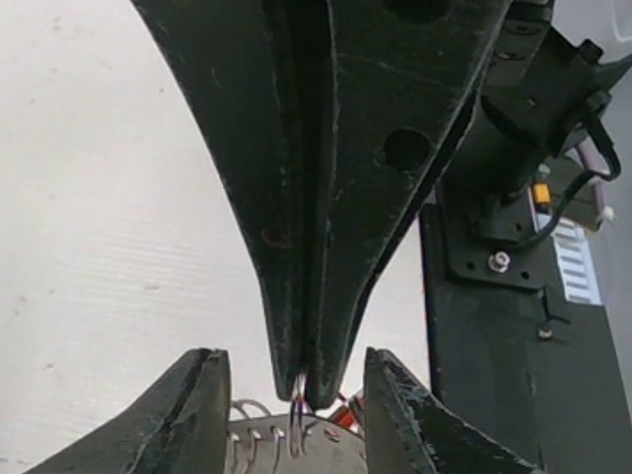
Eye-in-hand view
A string stretched from the spot at 92,253 to the spot at 277,437 would measure 280 mm.
A string stretched from the spot at 604,402 to the spot at 323,379 would measure 372 mm.
A string stretched from the spot at 562,15 to the spot at 464,267 would measure 165 mm.
The distance from the camera to the spot at 562,15 comes out to 460 mm.
Of the spot at 464,267 and the spot at 323,379, the shallower in depth is the spot at 323,379.
The spot at 92,253 appears at a camera distance of 441 mm.
From where the picture was taken, the spot at 578,317 is about 518 mm away.
From where the picture was taken, the spot at 604,402 is about 485 mm away.
